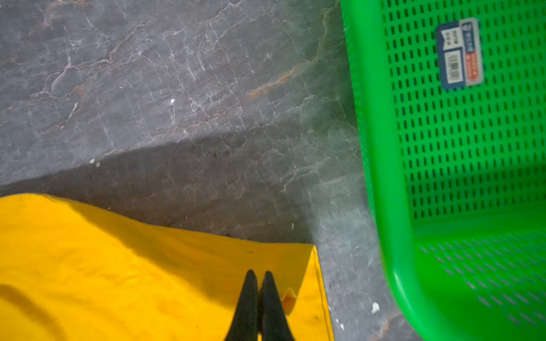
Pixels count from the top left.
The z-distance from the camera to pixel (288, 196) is 8 inches.
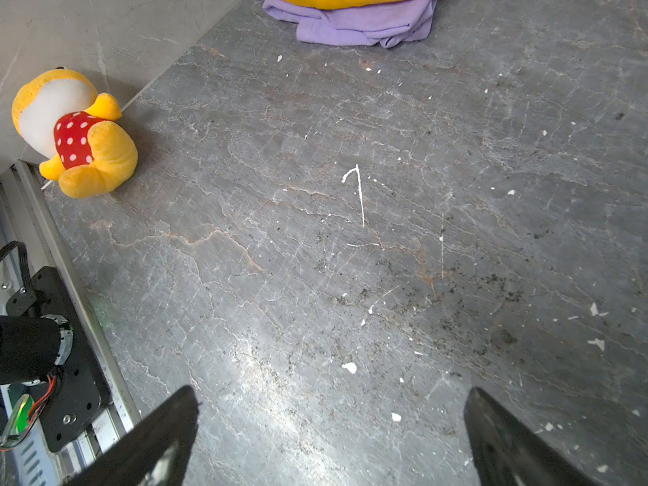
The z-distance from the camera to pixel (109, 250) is 14 inches.
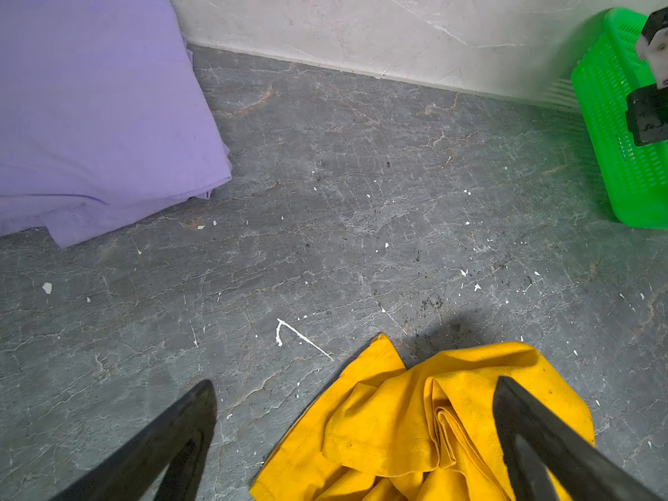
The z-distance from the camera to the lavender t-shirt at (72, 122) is 11 inches.
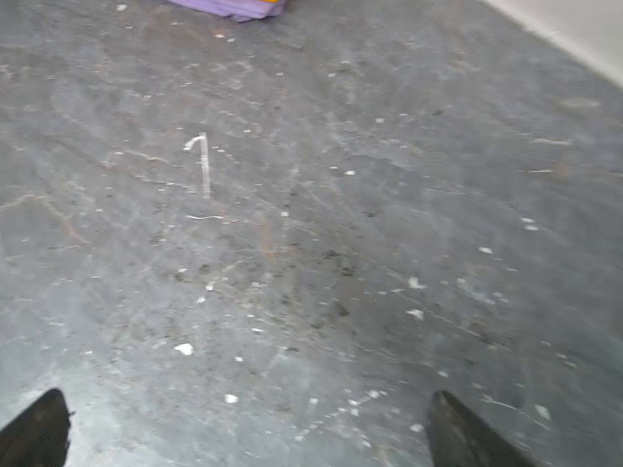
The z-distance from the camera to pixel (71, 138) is 13 inches.
